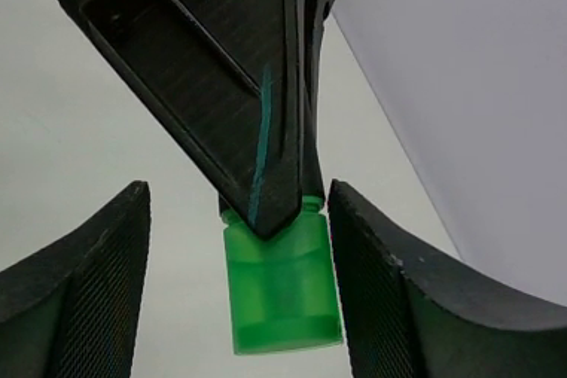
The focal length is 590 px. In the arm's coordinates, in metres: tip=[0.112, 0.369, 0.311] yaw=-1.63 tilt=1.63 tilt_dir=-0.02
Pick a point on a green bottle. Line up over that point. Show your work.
Green bottle: at (282, 287)
Spot straight below the gripper: (236, 199)
Offset right in the picture ≈ 0.010 m
Offset up in the picture ≈ -0.023 m
Picture right, in the arm's axes = (cos(yaw), sin(yaw)) = (cos(-1.63), sin(-1.63)) = (-0.059, -0.998)
Picture up, in the arm's axes = (-sin(yaw), cos(yaw)) = (0.998, -0.059)
Move = offset right × picture right + offset up × picture up = 0.010 × (-0.059, -0.998) + (-0.023) × (0.998, -0.059) = (-0.024, -0.009) m
Target = tip + move = (0.112, 0.369) + (-0.024, -0.009) = (0.088, 0.360) m
Length of the move = √((-0.024)² + (-0.009)²) = 0.026 m
Lined up to begin with (within 0.02 m)? 0.026 ≥ 0.02, so no
